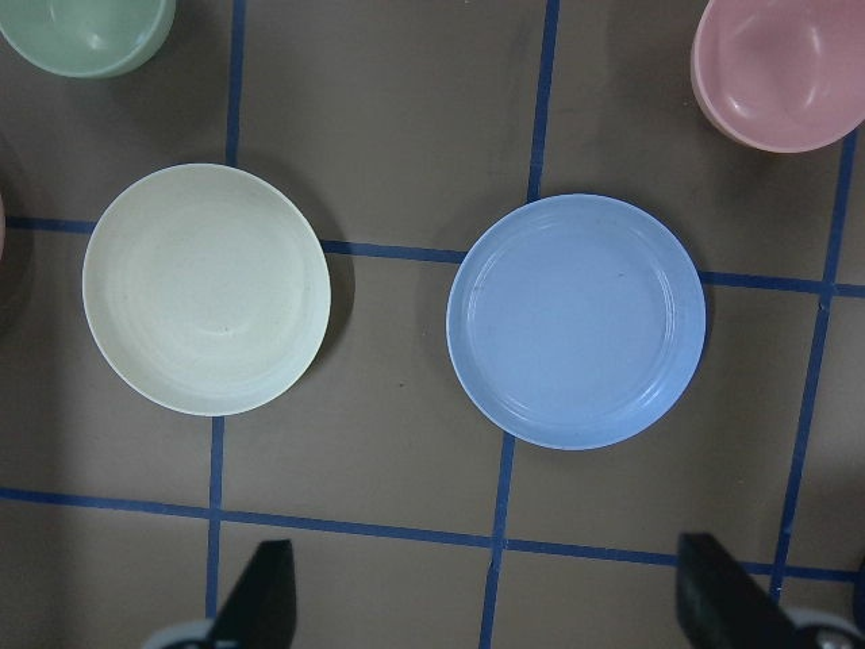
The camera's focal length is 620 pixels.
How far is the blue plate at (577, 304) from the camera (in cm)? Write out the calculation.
Real span: about 20.2 cm
Edges: (484, 413), (667, 230)
Span in pixels = sqrt((667 - 484)^2 + (413 - 230)^2) = 259 px
Distance = focal length * real span / span in pixels = 620 * 20.2 / 259 = 48.4 cm
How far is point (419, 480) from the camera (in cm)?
53.4
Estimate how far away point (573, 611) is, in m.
0.542
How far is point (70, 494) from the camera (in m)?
0.548
